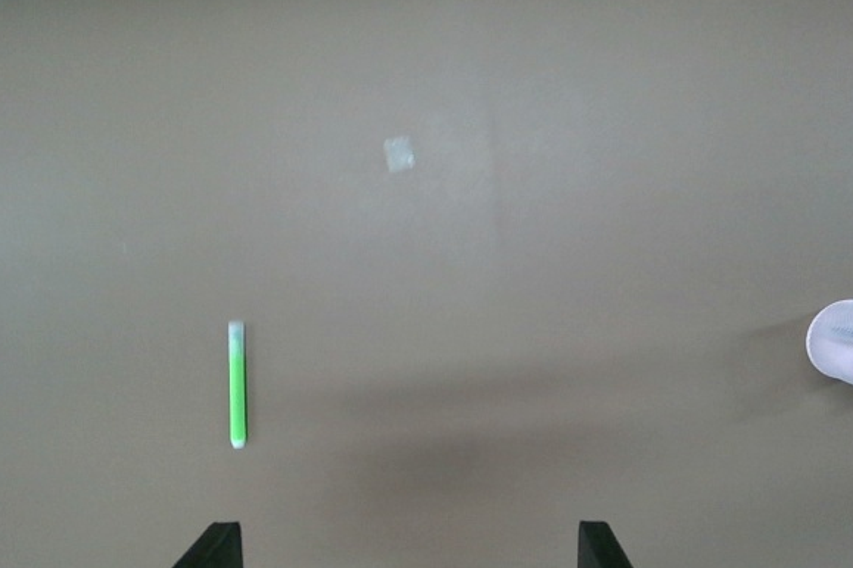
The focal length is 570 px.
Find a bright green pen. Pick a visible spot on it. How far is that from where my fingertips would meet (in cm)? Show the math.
Where the fingertips would meet: at (410, 535), depth ≈ 16.4 cm
Bright green pen: at (237, 328), depth ≈ 59.6 cm
Forward = object depth − fingertip depth = 59.6 − 16.4 = 43.2 cm
Right of the fingertips ≈ -20.8 cm
Down from the fingertips ≈ -5.3 cm
Straight-line distance = √(forward² + right² + down²) = √(43.2² + (-20.8)² + (-5.3)²) = 48.2 cm
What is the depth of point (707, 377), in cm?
58.6
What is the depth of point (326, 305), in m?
0.591
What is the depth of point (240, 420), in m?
0.608
